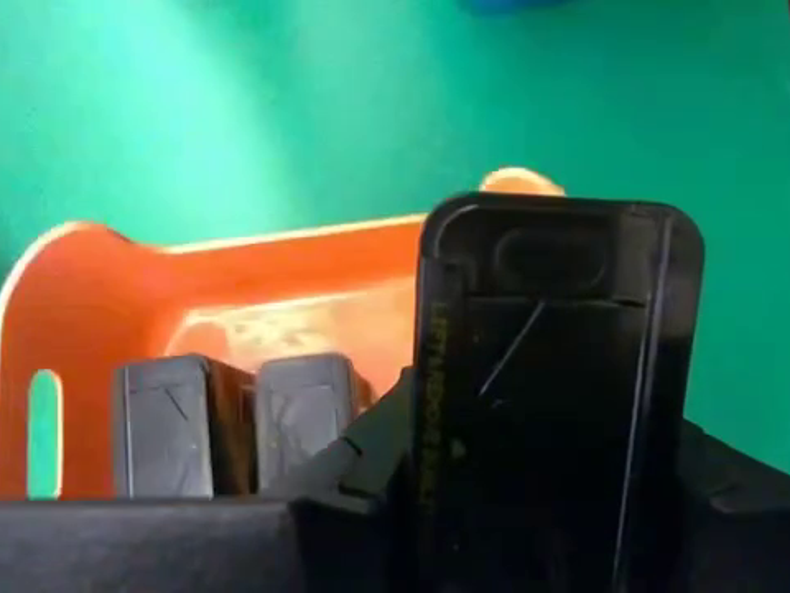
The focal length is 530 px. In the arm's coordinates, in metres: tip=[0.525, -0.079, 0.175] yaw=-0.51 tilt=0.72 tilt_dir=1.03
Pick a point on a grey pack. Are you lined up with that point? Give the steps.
Grey pack: at (553, 379)
Spot straight below the gripper: (500, 394)
Offset right in the picture ≈ 0.002 m
Offset up in the picture ≈ -0.007 m (measured in the arm's xy plane; from this camera angle, the point appears above the landing spot)
Picture right, in the arm's axes = (cos(yaw), sin(yaw)) = (cos(-0.51), sin(-0.51)) = (0.873, -0.488)
Picture up, in the arm's axes = (-sin(yaw), cos(yaw)) = (0.488, 0.873)
Move = offset right × picture right + offset up × picture up = 0.002 × (0.873, -0.488) + (-0.007) × (0.488, 0.873) = (-0.002, -0.007) m
New position = tip + move = (0.525, -0.079) + (-0.002, -0.007) = (0.523, -0.086) m
Length of the move = √((-0.002)² + (-0.007)²) = 0.007 m
Lined up (within 0.02 m)? 0.007 < 0.02, so yes
